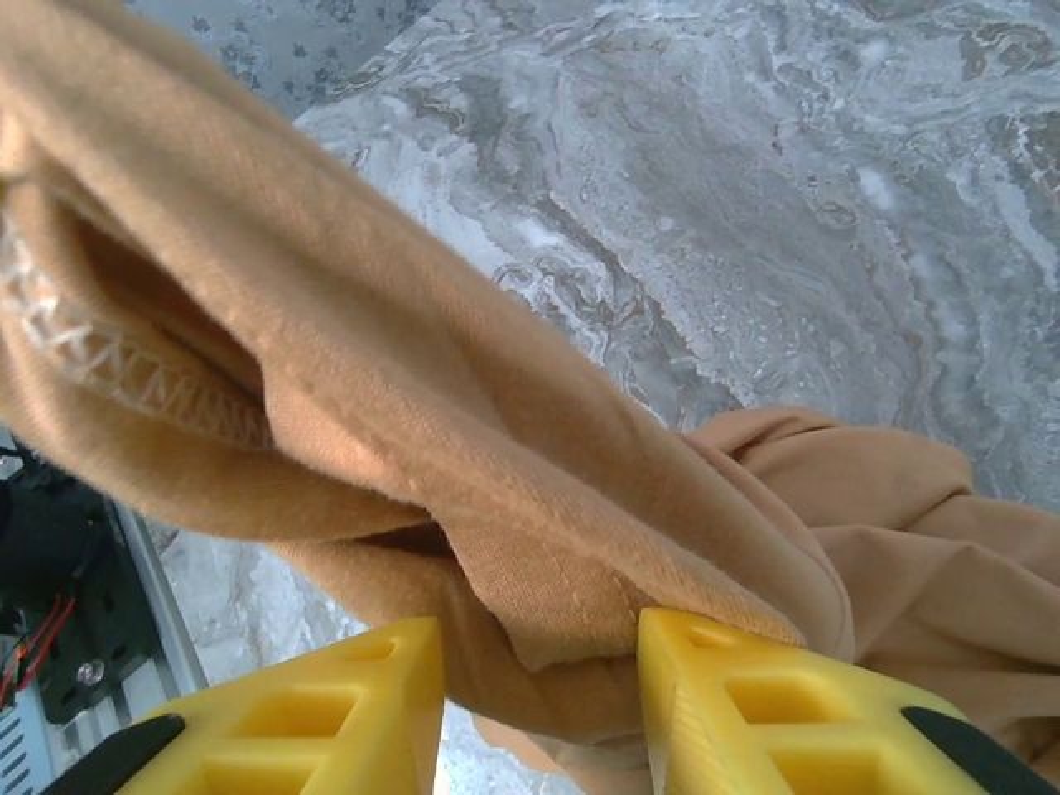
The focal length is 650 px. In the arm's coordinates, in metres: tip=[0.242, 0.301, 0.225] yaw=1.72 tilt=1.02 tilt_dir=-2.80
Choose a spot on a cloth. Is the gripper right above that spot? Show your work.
Cloth: at (289, 390)
Spot straight below the gripper: (539, 643)
Error right in the image ≈ -0.011 m
Error up in the image ≈ 0.018 m
Image right, in the arm's axes = (cos(yaw), sin(yaw)) = (cos(1.72), sin(1.72)) = (-0.149, 0.989)
Image up, in the arm's axes = (-sin(yaw), cos(yaw)) = (-0.989, -0.149)
Move = error right × image right + error up × image up = -0.011 × (-0.149, 0.989) + 0.018 × (-0.989, -0.149) = (-0.016, -0.014) m
New position = tip + move = (0.242, 0.301) + (-0.016, -0.014) = (0.226, 0.287) m
Length of the move = √((-0.016)² + (-0.014)²) = 0.021 m
Lined up (within 0.02 m)? 0.021 ≥ 0.02, so no
